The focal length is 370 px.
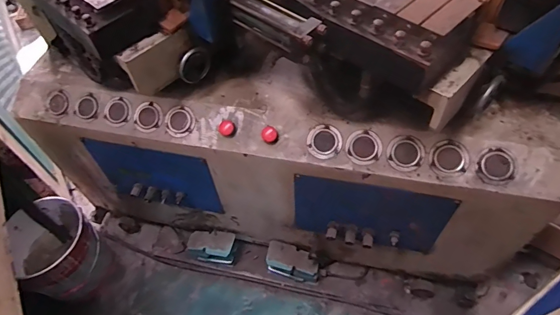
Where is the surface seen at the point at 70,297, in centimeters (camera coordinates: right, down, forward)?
(-81.7, 54.7, 143.6)

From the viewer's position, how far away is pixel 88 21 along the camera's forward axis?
0.813 m

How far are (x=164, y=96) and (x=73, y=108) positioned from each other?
12.25 inches

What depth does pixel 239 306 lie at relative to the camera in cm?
145.5

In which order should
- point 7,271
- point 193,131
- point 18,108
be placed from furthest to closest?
point 18,108
point 193,131
point 7,271

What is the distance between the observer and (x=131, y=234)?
1.676m

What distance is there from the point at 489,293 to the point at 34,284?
1.625 m

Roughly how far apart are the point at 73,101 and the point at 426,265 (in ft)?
4.211

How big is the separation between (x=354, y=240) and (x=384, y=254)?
0.219 m

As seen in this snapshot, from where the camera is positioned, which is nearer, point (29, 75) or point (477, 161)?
point (477, 161)

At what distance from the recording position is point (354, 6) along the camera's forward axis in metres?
0.756

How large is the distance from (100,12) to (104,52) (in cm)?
8.9

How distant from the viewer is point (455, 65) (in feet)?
2.561

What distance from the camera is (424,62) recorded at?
0.687 metres

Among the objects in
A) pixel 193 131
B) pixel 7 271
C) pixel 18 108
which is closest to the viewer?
pixel 7 271

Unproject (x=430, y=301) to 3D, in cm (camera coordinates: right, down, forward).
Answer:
(57.1, 54.7, 146.0)

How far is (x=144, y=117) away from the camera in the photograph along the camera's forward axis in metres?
1.077

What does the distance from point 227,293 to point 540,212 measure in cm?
108.0

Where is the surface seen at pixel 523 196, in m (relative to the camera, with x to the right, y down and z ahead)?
(0.563, 0.090, 0.891)

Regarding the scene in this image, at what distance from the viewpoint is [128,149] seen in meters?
1.165

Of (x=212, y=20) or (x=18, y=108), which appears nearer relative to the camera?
(x=212, y=20)

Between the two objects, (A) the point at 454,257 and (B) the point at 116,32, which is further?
(A) the point at 454,257

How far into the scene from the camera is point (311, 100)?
102.5 centimetres
